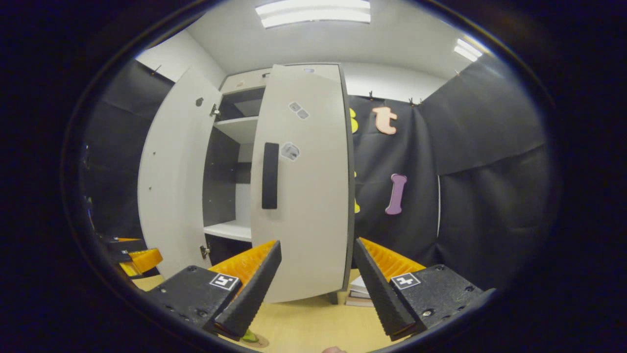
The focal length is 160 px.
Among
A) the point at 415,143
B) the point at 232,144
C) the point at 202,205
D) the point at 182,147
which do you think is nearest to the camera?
the point at 182,147

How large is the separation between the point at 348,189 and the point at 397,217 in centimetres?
71.6

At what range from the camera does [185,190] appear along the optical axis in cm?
38.4

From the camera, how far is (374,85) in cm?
109.1

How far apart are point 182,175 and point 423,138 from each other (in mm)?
1364

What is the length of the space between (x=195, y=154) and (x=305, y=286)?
602mm

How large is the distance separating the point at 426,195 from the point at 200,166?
1.260 m

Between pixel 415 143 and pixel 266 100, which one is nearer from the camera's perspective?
pixel 266 100

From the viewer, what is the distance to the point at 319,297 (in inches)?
19.06

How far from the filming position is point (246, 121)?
0.515 meters

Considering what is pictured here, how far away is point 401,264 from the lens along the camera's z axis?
8.5 centimetres

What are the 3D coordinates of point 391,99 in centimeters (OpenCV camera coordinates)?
(63.9, -76.3, 102.5)

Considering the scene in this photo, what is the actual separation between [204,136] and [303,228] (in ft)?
1.667

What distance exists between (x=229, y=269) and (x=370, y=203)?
0.954 metres

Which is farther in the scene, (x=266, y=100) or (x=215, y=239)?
(x=215, y=239)

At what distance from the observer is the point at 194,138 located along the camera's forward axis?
0.404 m

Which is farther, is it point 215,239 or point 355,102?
point 355,102

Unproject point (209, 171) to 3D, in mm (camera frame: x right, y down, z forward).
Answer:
(-419, -39, 526)

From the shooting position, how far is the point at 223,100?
1.705 feet

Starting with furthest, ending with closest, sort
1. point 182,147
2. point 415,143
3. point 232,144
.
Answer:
point 415,143 > point 232,144 > point 182,147

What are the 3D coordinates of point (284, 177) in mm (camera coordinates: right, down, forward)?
(-71, -7, 374)

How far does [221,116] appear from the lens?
1.745ft

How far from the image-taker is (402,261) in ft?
0.292
